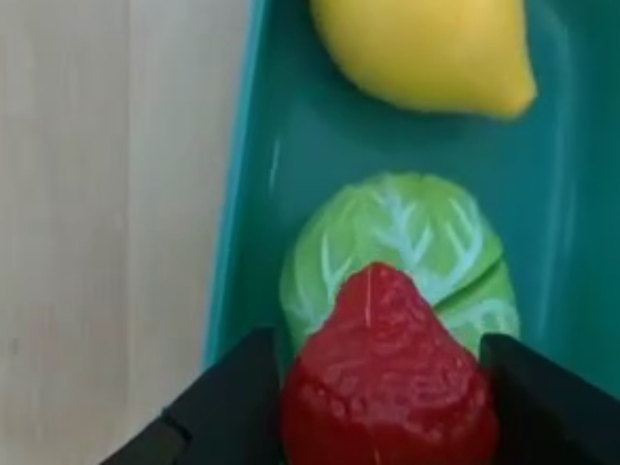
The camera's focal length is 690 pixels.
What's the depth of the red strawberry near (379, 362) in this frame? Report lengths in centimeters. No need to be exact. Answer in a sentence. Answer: Measured from the camera, the red strawberry near (379, 362) is 9 cm away.
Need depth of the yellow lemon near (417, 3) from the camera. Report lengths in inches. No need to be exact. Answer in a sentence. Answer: The yellow lemon near (417, 3) appears at a camera distance of 5 in.
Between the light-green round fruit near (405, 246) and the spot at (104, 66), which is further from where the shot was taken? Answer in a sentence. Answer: Of the two, the spot at (104, 66) and the light-green round fruit near (405, 246), the farther is the spot at (104, 66).
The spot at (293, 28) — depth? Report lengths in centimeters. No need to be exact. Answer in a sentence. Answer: The spot at (293, 28) is at a depth of 17 cm.
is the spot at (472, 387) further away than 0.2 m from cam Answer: No.
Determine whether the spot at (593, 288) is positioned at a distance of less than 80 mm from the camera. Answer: No.
